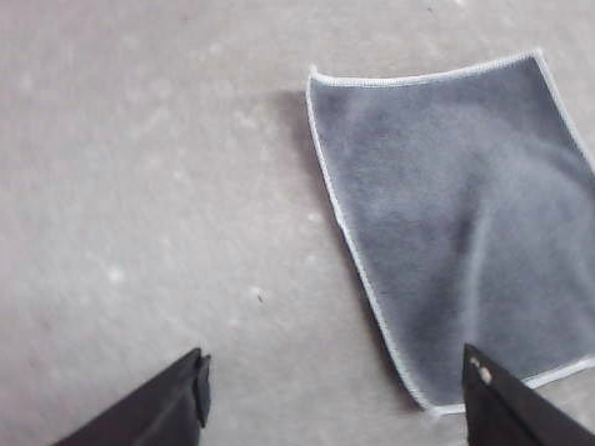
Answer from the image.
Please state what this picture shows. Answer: The picture shows a grey cloth with light edging lying on a plain, worn surface, with two dark gripper fingers visible at the bottom.
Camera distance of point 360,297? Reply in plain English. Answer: The depth at point 360,297 is 0.345 metres.
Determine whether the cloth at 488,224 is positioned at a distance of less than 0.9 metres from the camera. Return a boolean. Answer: True
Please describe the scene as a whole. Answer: A dark grey cloth with a whitish stitched edge lies spread out on the right side of a dull, greyish surface marked with pale spots. The left side of the surface is largely bare. Two black gripper fingers extend into view from the bottom of the image.
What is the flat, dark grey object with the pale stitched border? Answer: It is a piece of cloth.
